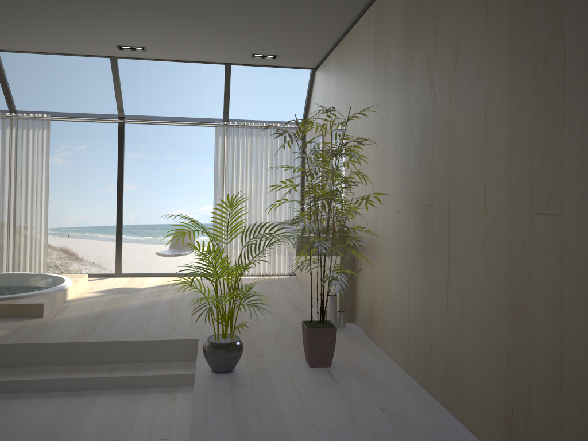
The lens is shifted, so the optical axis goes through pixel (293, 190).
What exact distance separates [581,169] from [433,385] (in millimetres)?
1661

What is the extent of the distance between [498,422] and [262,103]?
51.0 ft

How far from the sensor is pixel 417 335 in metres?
3.15

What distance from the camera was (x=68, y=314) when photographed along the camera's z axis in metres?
4.65

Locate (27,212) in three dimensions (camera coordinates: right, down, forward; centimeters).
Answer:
(-338, 29, 644)

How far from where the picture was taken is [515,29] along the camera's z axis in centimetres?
218

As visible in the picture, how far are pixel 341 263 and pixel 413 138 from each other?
1.64 m

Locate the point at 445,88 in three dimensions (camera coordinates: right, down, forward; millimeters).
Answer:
(844, -566, 2825)

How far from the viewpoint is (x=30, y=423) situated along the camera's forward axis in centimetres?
305

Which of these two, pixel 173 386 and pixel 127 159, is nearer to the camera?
pixel 173 386

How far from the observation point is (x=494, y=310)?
2.30m

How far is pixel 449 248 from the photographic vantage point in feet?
9.01

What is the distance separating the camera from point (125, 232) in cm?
1647

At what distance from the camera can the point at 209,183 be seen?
672 inches

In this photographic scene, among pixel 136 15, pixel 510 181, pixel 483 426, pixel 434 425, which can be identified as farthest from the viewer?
pixel 136 15

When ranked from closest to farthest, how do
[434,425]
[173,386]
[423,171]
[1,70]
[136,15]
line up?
1. [434,425]
2. [423,171]
3. [173,386]
4. [136,15]
5. [1,70]

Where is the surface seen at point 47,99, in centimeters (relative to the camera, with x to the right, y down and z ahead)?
(-746, -274, 1542)

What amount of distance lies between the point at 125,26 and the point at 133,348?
9.98 ft

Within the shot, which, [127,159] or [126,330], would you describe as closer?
[126,330]

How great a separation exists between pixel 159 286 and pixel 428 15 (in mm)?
4468

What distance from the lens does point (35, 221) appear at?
650 cm

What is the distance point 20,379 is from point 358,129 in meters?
3.24

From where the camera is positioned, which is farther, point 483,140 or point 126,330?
point 126,330
